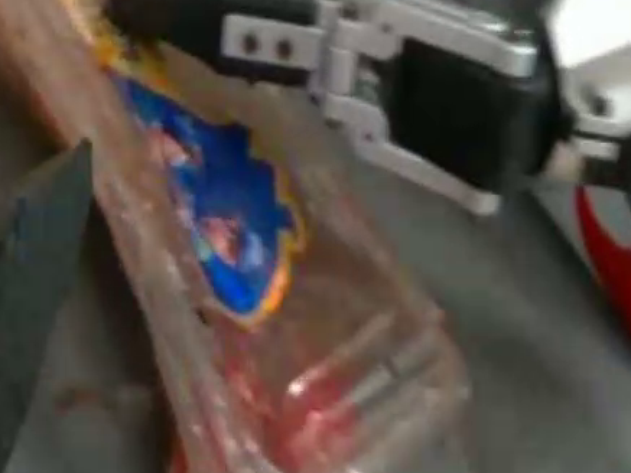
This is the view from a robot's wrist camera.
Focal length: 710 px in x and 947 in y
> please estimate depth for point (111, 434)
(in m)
Somewhere near 0.16 m.
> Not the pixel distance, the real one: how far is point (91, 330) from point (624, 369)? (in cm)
It's about 30 cm.
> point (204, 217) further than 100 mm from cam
yes
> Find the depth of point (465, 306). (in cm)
About 31 cm from the camera.
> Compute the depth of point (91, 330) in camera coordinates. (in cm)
I'd estimate 18 cm.
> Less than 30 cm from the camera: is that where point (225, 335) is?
yes
